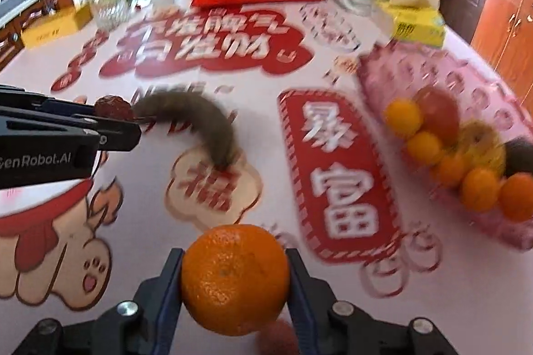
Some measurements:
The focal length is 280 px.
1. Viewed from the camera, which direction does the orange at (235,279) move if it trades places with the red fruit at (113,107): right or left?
left
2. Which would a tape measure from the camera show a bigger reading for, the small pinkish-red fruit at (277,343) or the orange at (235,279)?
the small pinkish-red fruit
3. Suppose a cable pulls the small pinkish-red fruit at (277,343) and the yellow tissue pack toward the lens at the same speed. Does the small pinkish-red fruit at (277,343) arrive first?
yes
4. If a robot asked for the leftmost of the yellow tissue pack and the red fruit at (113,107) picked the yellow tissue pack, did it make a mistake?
yes
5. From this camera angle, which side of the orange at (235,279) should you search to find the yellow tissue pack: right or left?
right
